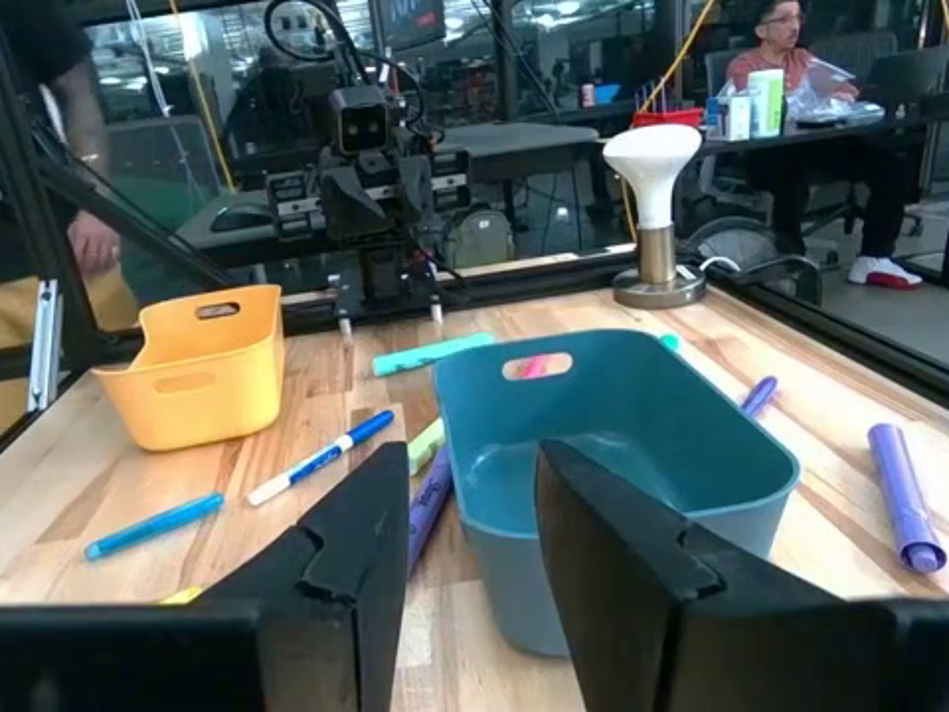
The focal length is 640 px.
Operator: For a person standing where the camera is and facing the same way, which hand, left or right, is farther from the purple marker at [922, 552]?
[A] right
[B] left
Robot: B
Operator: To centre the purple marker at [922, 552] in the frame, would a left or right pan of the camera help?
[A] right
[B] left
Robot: A
